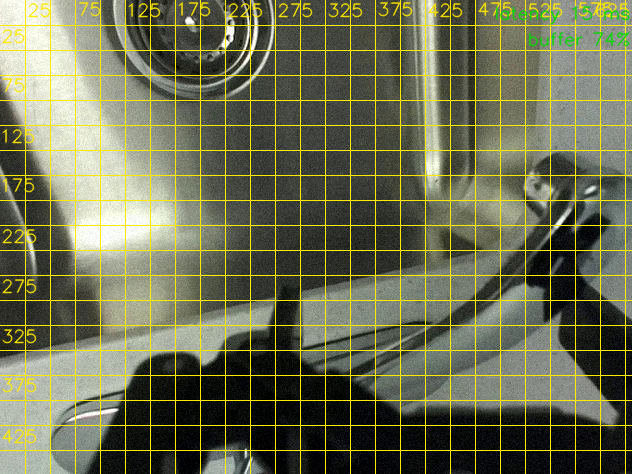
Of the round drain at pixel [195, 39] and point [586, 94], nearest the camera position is point [586, 94].
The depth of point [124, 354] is 29 centimeters.
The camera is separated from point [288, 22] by 40 centimeters.
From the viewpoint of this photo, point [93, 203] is 41 centimeters away.
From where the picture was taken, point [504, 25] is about 33 centimeters away.
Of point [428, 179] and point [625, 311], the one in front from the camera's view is point [625, 311].
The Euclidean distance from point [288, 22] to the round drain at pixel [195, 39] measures 8 centimeters.
